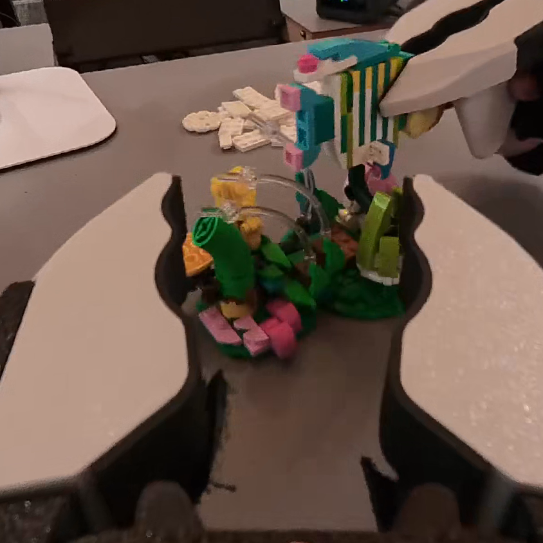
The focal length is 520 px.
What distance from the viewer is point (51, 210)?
29.9 cm

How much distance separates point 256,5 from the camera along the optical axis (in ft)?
1.86

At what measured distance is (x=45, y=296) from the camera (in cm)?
9.0

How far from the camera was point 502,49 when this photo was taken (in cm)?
18.8

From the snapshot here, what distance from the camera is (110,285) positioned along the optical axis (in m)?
0.09

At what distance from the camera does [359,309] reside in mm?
225
